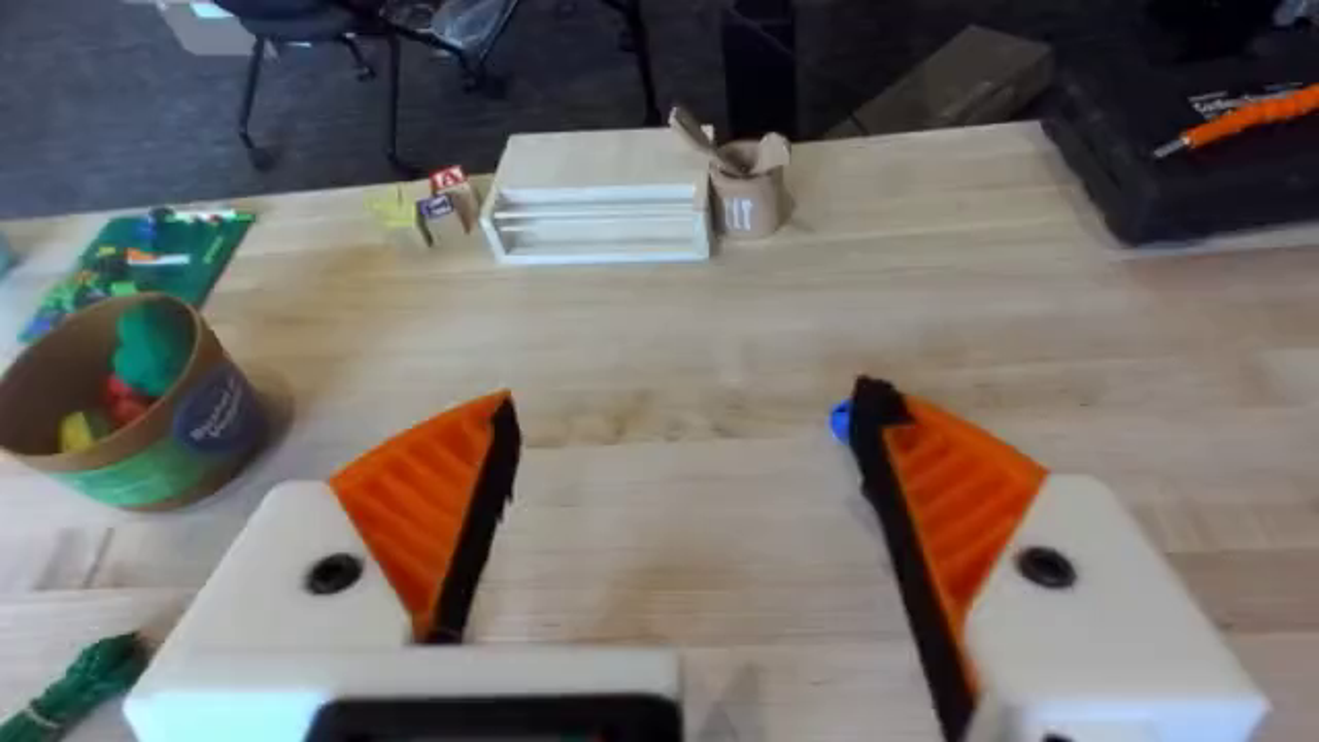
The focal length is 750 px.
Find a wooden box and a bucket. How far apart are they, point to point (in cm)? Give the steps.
Wooden box: at (598, 196), depth ≈ 63.0 cm
Bucket: at (186, 421), depth ≈ 50.1 cm
Gap in the image plane ≈ 31.7 cm
Depth gap = 63.0 - 50.1 = 12.9 cm
Total distance = sqrt(gap in the image plane^2 + depth gap^2) = sqrt(31.7^2 + 12.9^2) = 34.2 cm
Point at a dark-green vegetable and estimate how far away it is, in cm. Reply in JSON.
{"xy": [85, 677], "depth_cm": 45.3}
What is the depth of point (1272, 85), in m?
0.58
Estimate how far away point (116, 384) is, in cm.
53.9
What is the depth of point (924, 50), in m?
2.35
